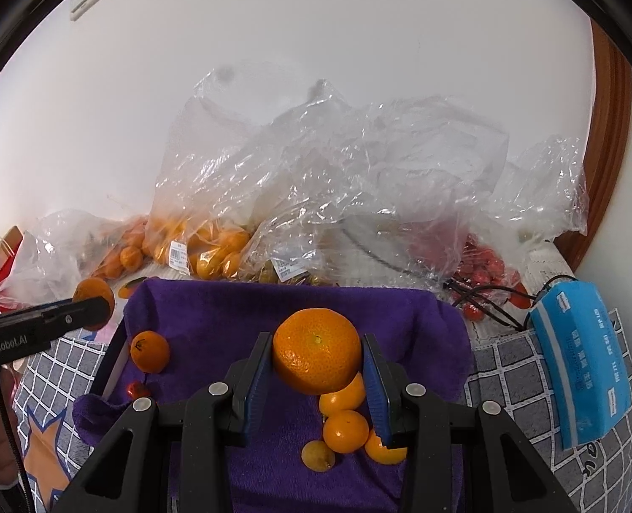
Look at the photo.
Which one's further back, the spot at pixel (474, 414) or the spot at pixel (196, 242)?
The spot at pixel (196, 242), by depth.
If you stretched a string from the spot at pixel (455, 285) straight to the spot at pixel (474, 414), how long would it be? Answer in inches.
I'd say 7.8 inches.
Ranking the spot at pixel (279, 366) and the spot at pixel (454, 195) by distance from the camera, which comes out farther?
The spot at pixel (454, 195) sits farther back.
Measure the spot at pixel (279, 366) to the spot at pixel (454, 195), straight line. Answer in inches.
It comes to 6.0 inches.
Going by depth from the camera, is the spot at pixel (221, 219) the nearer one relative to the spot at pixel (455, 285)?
no
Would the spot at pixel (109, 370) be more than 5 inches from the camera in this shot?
yes
